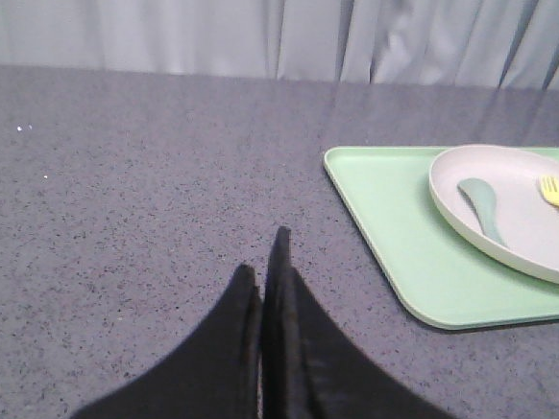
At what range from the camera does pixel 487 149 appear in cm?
57.8

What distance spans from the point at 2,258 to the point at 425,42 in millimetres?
698

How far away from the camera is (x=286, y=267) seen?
110 mm

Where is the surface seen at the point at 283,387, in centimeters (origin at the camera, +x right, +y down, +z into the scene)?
(0.1, 2.9, 7.7)

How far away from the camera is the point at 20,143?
0.505 meters

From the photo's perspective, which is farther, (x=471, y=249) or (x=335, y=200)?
(x=335, y=200)

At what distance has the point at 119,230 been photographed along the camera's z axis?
413 mm

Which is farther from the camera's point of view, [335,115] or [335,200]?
[335,115]

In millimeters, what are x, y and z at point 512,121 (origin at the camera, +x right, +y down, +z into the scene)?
(364, -139, 745)

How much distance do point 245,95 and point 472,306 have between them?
0.440m

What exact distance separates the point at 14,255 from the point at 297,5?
20.39 inches

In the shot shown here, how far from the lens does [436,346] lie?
0.358 metres

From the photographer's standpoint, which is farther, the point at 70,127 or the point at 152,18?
the point at 152,18

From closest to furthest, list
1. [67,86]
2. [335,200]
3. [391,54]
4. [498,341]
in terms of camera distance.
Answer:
[498,341] < [335,200] < [67,86] < [391,54]

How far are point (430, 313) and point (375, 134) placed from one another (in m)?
0.320

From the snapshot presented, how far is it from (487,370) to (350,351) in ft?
1.036

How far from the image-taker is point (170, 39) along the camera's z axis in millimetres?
687

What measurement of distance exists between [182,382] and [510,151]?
0.600 m

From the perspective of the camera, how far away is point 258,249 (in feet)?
1.375

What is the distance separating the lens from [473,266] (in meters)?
0.436

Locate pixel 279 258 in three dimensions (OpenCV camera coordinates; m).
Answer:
(0.000, 0.012, 0.117)

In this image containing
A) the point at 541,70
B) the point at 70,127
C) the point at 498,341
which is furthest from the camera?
the point at 541,70

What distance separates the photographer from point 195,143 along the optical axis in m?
0.558
